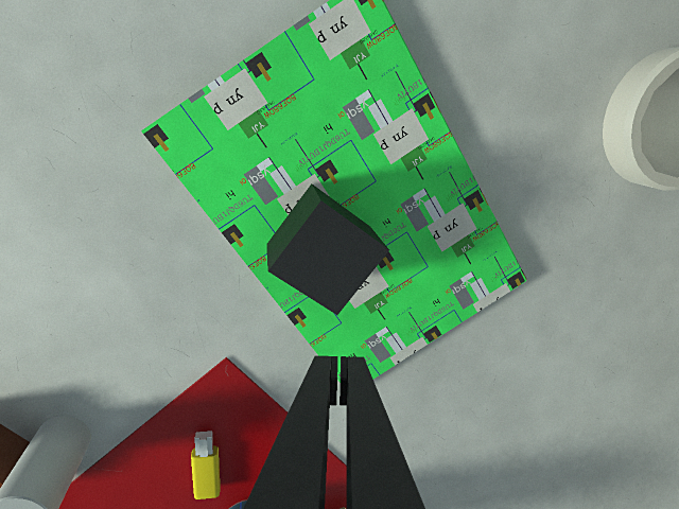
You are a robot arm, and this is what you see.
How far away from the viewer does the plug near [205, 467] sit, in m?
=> Approx. 0.333 m.
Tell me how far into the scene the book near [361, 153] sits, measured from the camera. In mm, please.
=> Approx. 282 mm.
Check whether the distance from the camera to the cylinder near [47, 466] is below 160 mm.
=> No.
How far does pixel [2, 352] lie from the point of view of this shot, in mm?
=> Approx. 296 mm.
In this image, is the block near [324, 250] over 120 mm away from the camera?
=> Yes.
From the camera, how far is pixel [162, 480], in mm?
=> Approx. 345 mm.
